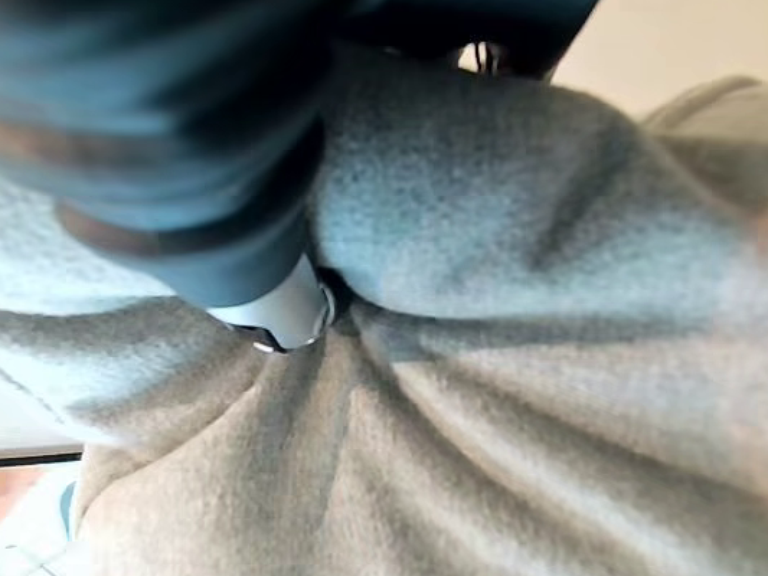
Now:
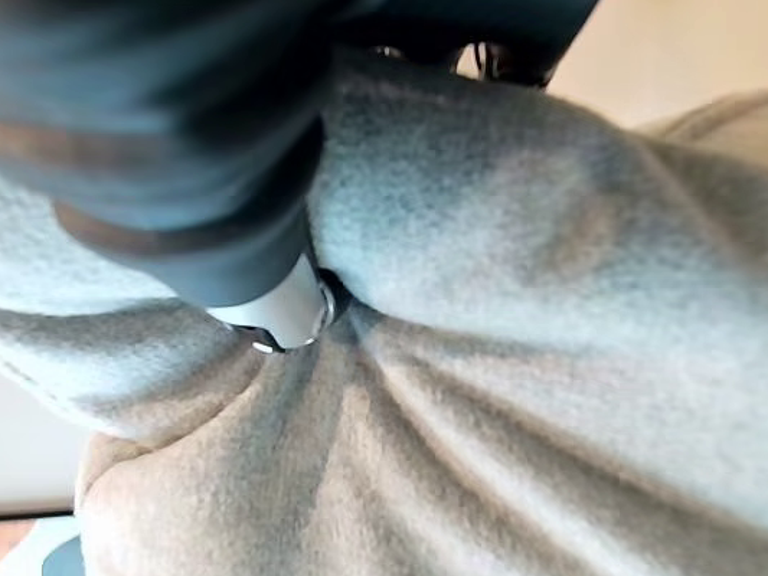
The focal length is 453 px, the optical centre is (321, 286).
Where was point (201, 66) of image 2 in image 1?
on the gripper
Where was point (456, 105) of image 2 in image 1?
moved
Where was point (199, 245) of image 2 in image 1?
on the gripper
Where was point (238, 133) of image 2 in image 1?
on the gripper
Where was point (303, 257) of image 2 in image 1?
on the gripper
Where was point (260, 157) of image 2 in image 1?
on the gripper
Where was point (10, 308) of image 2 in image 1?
on the gripper
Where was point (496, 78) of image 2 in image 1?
on the gripper
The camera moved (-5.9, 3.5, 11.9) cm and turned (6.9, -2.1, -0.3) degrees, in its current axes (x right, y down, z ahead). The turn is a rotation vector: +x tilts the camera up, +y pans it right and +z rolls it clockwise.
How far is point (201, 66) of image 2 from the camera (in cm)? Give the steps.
Match in image 1: it moves with the camera, so can't triangulate
Depth ≈ 5.2 cm
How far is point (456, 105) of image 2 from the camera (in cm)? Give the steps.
Match in image 1: it moved, so can't triangulate
Depth ≈ 7.4 cm
